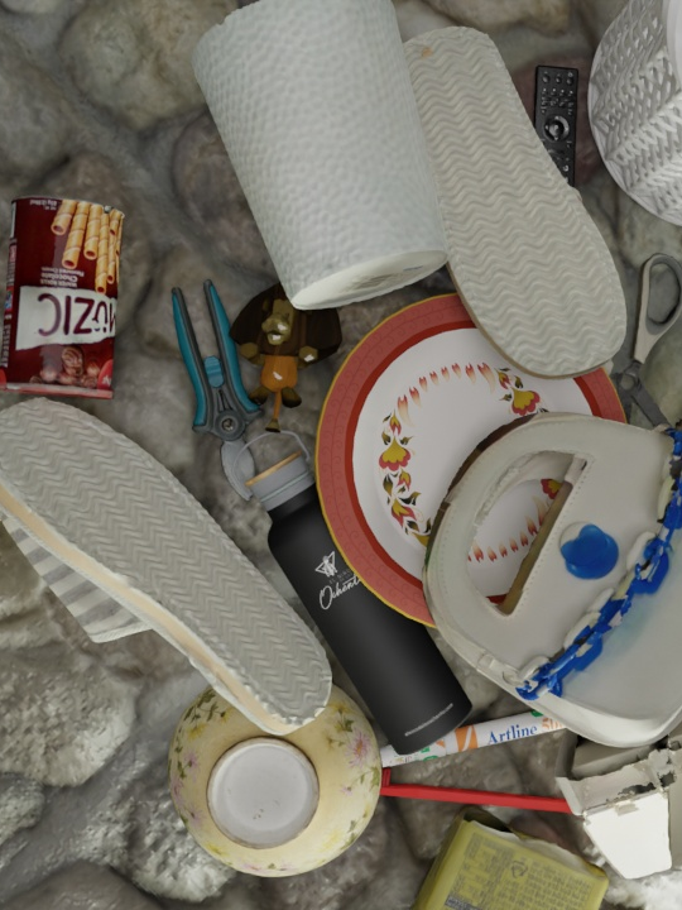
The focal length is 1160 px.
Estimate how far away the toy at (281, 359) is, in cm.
76.4
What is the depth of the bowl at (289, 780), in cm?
76.3
